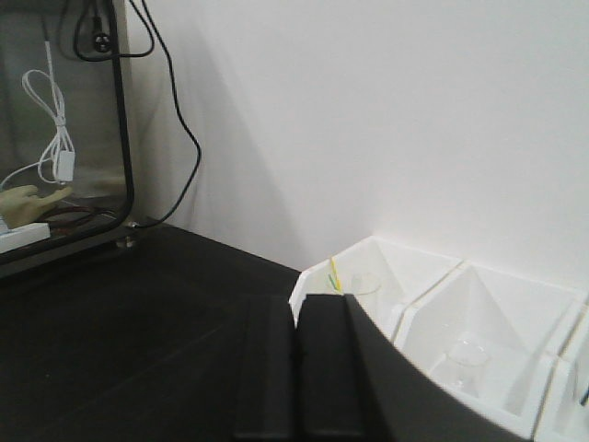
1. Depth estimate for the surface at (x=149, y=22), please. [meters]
0.992
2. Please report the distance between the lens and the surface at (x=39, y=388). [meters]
0.581
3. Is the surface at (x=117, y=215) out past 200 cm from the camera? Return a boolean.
False
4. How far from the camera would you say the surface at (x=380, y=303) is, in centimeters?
69.8
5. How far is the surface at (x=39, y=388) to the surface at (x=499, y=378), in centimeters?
59.4
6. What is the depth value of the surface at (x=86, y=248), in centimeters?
93.7
